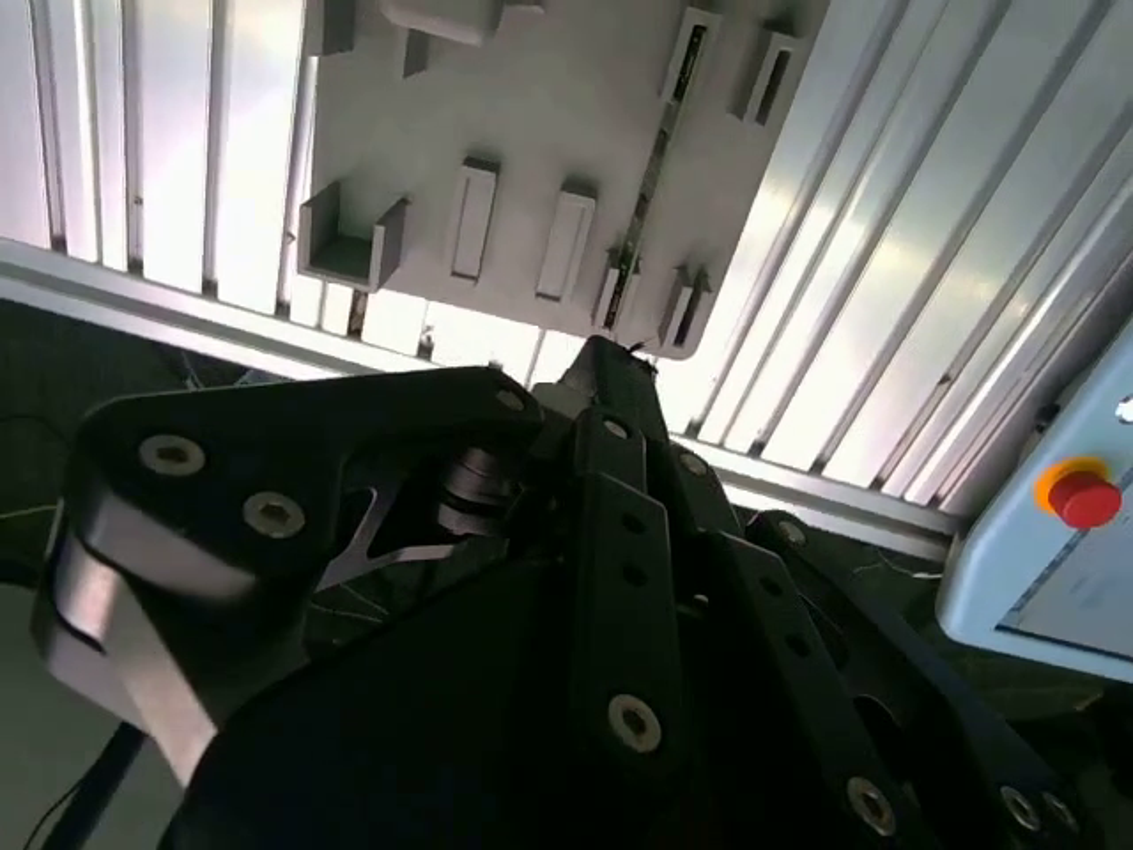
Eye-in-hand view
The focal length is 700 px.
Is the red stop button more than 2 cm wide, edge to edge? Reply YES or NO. YES
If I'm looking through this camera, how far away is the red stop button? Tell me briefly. Looks like 35.0 cm.
